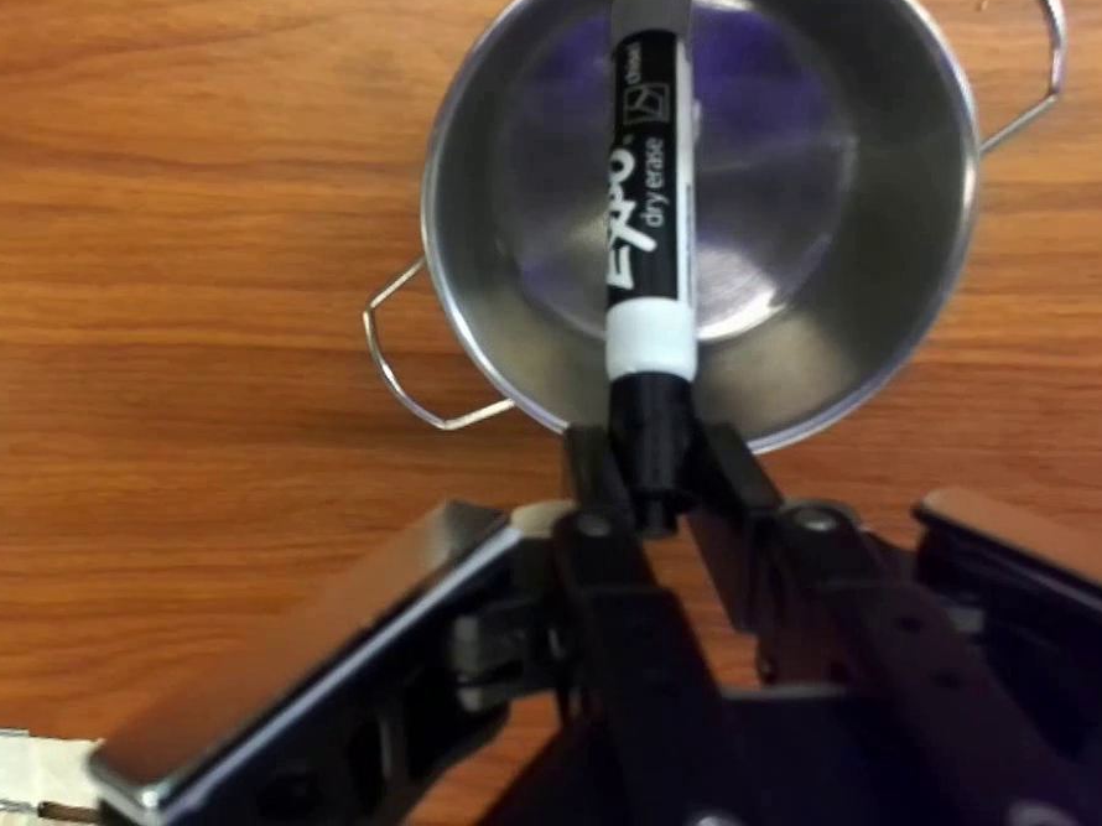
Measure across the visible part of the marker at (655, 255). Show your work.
Actual size ≈ 1.6 cm
Endpoints: (608, 255), (692, 255)
Size in the image = 692 - 608 = 84 px
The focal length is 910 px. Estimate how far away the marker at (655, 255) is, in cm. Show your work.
Depth = focal length · actual size / size in the image = 910 · 1.6 / 84 = 17.3 cm
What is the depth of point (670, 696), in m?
0.088
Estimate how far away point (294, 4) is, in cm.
22.0
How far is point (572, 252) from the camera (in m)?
0.222
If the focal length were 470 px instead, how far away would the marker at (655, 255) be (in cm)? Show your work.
Depth = focal length · actual size / size in the image = 470 · 1.6 / 84 = 9.0 cm
